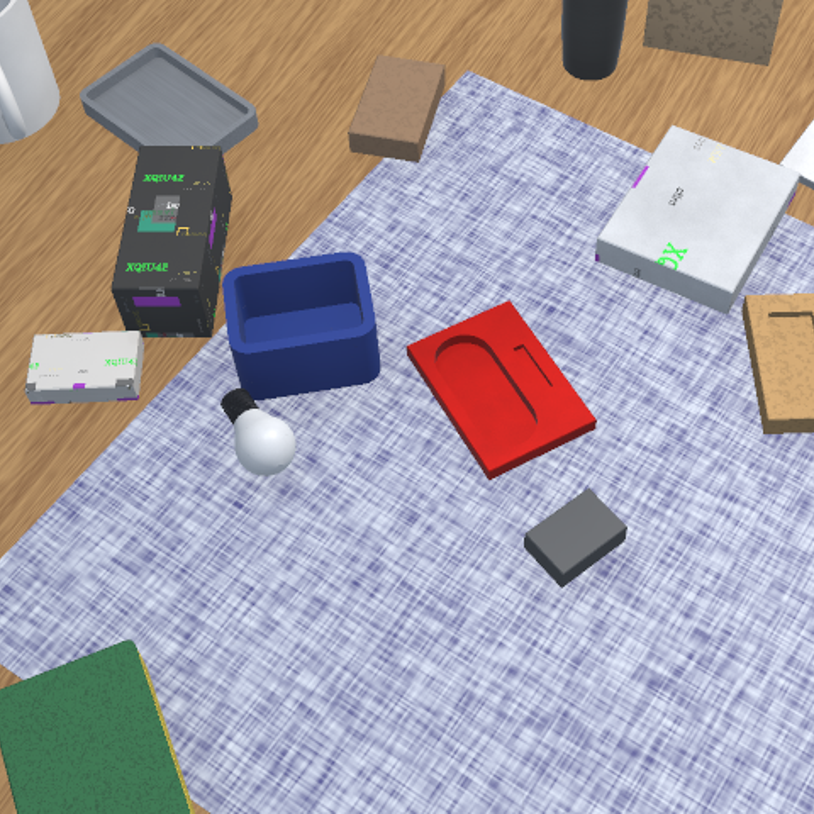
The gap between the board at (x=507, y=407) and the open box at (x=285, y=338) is 1.6 cm.
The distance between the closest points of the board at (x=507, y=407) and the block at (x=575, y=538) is 3.7 cm.
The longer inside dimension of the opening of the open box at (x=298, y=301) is 6.7 cm.
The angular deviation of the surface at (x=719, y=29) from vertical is 0°.
